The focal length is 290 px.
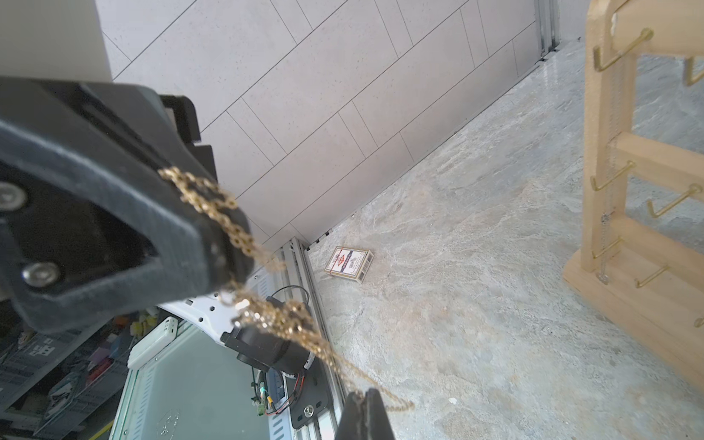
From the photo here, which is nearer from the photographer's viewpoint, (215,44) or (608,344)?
(608,344)

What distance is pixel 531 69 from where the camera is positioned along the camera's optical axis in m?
0.664

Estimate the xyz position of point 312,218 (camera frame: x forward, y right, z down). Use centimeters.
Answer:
(74.2, -10.0, 0.0)

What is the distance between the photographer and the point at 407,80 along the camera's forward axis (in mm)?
646

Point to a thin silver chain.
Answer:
[608,168]

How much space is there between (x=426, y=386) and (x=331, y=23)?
0.594 metres

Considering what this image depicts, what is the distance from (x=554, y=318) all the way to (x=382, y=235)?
32.0 cm

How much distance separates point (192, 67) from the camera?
0.529 metres

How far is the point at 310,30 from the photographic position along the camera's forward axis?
1.815 ft

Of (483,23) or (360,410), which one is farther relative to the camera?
(483,23)

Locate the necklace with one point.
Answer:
(283, 323)

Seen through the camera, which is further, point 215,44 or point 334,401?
point 215,44

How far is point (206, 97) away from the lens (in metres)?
0.557

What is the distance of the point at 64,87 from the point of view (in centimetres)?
9.0

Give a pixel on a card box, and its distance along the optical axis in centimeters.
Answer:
(349, 264), 55.5 centimeters

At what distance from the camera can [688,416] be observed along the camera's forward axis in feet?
0.750

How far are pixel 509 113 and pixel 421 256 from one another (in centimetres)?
34.4

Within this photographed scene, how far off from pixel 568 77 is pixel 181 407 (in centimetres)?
99.9

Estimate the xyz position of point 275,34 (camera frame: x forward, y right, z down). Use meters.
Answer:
(0.541, -0.136, -0.308)

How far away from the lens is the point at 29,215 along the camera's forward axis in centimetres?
8.2
